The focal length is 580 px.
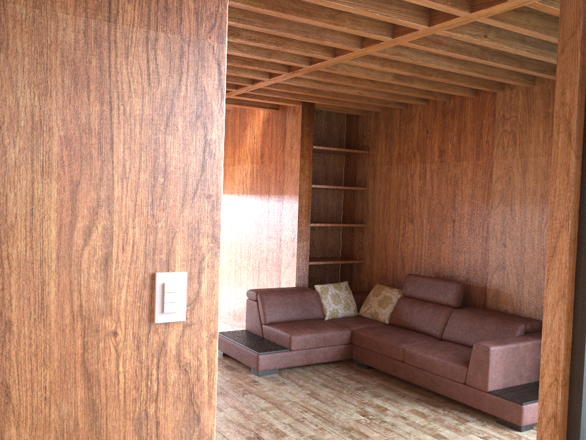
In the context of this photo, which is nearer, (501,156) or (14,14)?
(14,14)

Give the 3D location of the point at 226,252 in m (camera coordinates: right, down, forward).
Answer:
(-0.80, 0.39, 6.98)

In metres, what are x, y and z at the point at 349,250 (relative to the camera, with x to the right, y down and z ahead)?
(0.61, 0.33, 6.32)

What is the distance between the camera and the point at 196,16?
1.47 m

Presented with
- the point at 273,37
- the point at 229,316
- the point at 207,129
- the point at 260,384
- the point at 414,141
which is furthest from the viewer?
the point at 229,316

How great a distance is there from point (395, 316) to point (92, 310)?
4.06 m

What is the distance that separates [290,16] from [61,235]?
203cm

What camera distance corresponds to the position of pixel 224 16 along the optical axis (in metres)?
1.51

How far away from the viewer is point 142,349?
56.3 inches

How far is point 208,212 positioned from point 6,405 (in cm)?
64

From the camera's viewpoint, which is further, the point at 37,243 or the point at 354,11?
the point at 354,11

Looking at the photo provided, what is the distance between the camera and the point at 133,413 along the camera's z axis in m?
1.42

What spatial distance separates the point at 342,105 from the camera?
558 cm

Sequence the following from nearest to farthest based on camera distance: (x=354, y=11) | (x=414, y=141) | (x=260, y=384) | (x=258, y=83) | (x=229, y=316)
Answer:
(x=354, y=11), (x=260, y=384), (x=258, y=83), (x=414, y=141), (x=229, y=316)

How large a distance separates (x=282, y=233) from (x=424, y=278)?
1527 mm

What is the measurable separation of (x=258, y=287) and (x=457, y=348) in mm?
2528

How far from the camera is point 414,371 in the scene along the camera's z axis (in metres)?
4.33

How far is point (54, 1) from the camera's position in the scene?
1.29m

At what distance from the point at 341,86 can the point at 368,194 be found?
151 cm

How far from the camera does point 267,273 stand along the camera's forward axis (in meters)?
6.14

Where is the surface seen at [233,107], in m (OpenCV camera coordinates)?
(-0.70, -1.31, 6.86)

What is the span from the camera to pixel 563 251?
7.89ft

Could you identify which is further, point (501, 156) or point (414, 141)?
point (414, 141)
